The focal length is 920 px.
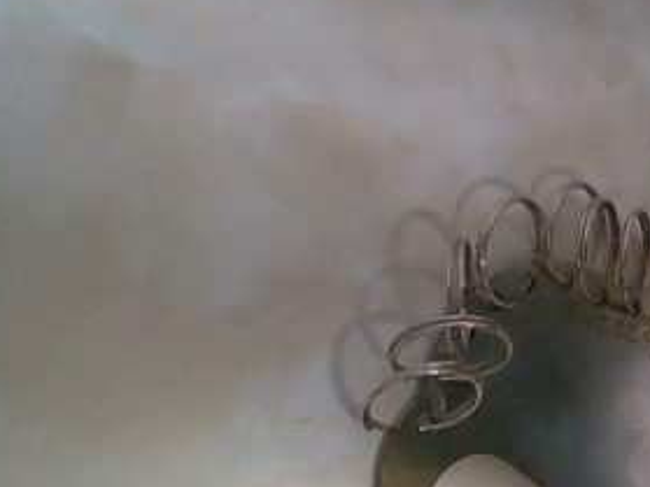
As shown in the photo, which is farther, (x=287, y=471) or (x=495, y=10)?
(x=495, y=10)

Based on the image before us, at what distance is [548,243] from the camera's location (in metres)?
0.194

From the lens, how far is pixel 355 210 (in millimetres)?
175

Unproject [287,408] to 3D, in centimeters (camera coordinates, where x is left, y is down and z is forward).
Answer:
(0.6, 2.9, 16.6)

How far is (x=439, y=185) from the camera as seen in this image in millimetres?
184

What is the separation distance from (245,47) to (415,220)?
0.046 metres

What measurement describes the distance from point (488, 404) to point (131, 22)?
0.099 meters

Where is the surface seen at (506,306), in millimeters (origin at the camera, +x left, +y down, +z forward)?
(-38, 13, 187)

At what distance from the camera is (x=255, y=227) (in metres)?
0.167

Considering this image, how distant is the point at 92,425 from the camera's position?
0.499ft

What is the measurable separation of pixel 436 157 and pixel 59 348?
0.080 metres

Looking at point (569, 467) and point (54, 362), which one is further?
point (569, 467)

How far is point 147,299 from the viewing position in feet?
0.518

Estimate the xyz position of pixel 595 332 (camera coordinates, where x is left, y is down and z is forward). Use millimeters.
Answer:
(-60, 20, 197)

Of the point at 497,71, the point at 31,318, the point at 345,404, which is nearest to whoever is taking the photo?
the point at 31,318

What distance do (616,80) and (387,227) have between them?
7.1 centimetres

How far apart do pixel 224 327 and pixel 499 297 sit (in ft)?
0.192

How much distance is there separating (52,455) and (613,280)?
0.396ft

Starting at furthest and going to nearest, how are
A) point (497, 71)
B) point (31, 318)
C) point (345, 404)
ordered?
point (497, 71) > point (345, 404) > point (31, 318)

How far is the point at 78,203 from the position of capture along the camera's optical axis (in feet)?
0.507

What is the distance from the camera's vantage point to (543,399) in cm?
18.9

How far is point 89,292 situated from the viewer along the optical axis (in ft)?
0.505

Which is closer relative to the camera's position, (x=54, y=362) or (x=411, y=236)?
(x=54, y=362)
